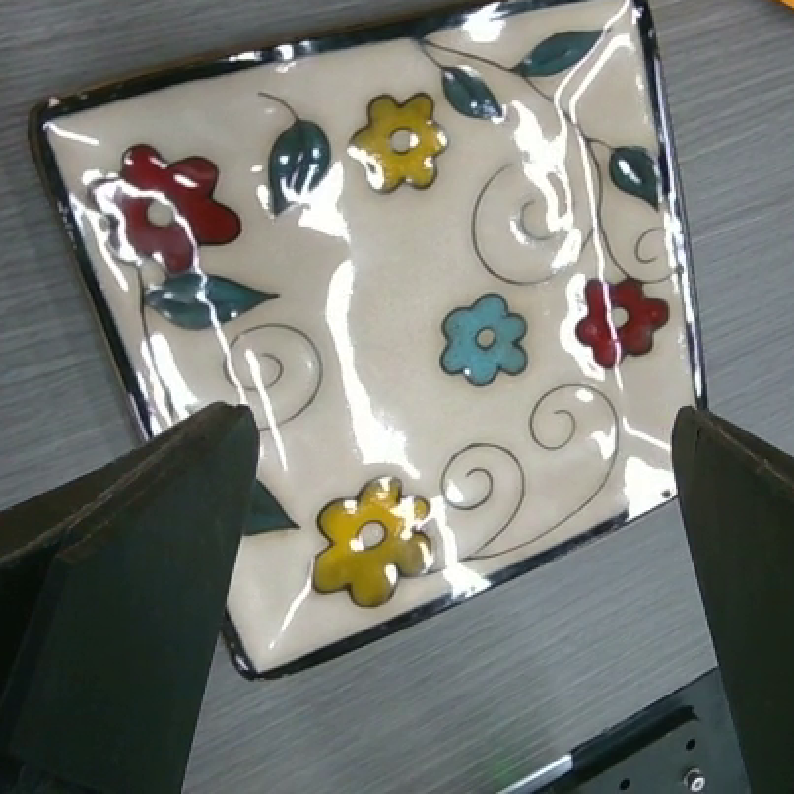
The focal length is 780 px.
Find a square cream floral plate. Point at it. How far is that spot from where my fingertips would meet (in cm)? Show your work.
Where the fingertips would meet: at (461, 420), depth ~ 14.9 cm
Square cream floral plate: at (400, 237), depth ~ 27.0 cm
Ahead = object depth - fingertip depth = 27.0 - 14.9 = 12.1 cm
Right of the fingertips ~ -2.4 cm
Down from the fingertips ~ -4.9 cm
Distance = sqrt(ahead**2 + right**2 + down**2) = sqrt(12.1**2 + (-2.4)**2 + (-4.9)**2) = 13.3 cm
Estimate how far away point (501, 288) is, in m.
0.290
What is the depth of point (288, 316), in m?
0.261
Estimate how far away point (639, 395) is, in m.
0.322
